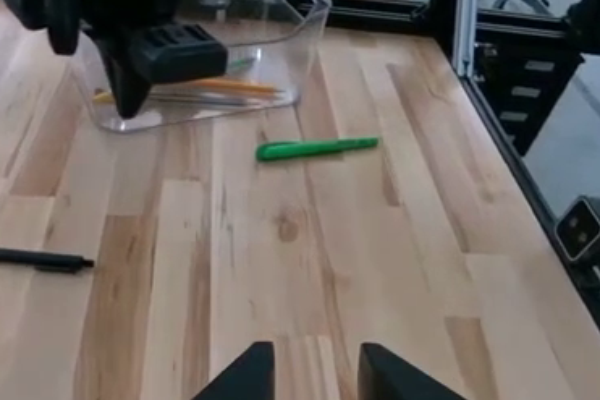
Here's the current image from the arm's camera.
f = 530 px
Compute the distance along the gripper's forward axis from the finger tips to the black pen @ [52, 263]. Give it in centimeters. The forward offset of the black pen @ [52, 263] from the gripper's fingertips along the gripper's axis is 27.9 cm.
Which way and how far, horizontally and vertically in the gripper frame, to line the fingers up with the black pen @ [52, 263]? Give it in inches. The in-plane displacement from the gripper axis to the black pen @ [52, 263] amounts to 7.1 in to the left and 2.7 in down.
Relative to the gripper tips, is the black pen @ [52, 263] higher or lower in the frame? In the frame, the black pen @ [52, 263] appears higher than the gripper tips.
